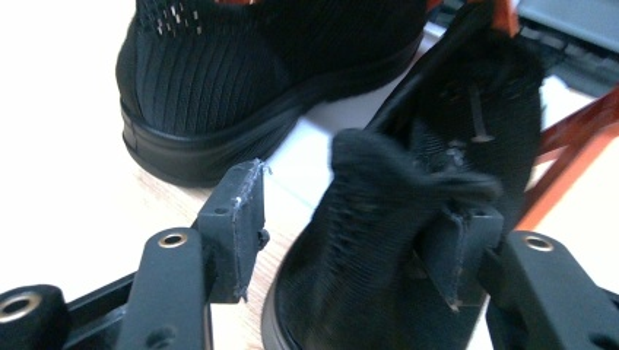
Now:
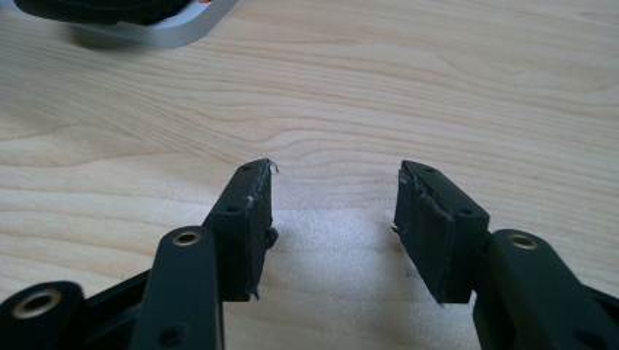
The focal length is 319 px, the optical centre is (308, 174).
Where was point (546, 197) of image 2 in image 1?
out of view
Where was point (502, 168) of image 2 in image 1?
out of view
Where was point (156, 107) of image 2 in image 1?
out of view
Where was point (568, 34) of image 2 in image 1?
out of view
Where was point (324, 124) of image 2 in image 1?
out of view
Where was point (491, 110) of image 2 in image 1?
out of view
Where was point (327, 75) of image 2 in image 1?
out of view
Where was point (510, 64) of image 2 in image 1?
out of view
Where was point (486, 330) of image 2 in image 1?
on the gripper
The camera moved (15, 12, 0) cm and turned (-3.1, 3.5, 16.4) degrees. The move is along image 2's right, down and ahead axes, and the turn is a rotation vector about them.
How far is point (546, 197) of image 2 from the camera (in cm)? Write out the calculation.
Match in image 1: out of view, so can't triangulate
Estimated depth ≈ 11.8 cm
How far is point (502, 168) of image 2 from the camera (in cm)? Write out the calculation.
Match in image 1: out of view, so can't triangulate
Estimated depth ≈ 12.5 cm
